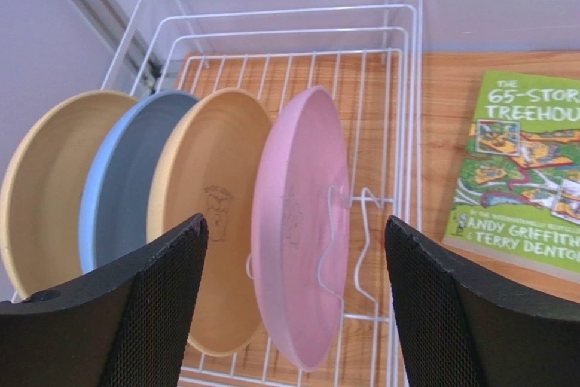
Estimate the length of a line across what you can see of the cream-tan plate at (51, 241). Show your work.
Real span ≈ 13.5 cm
Edge pixels: (20, 295), (85, 93)
Apparent span = √((85 - 20)² + (295 - 93)²) = 212 px
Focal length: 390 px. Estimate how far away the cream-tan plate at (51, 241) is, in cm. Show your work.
Depth = focal length × real span / apparent span = 390 × 13.5 / 212 = 24.8 cm
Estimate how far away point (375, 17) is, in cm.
44.7
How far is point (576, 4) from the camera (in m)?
0.389
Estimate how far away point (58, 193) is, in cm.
25.9
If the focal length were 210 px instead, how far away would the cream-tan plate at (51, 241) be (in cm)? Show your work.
Depth = focal length × real span / apparent span = 210 × 13.5 / 212 = 13.4 cm
